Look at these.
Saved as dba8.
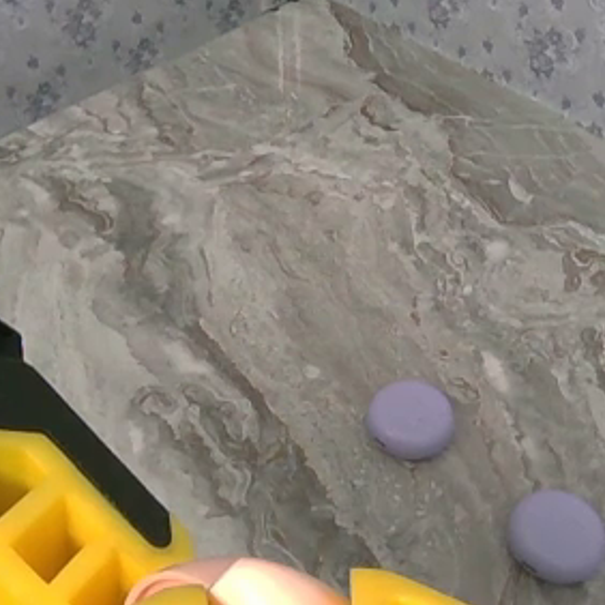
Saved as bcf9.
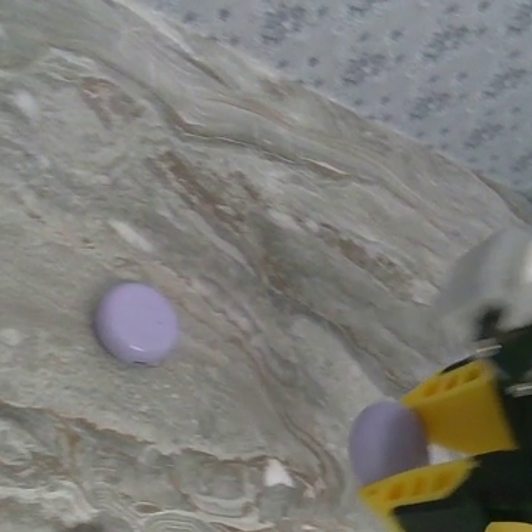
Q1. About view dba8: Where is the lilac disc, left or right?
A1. right

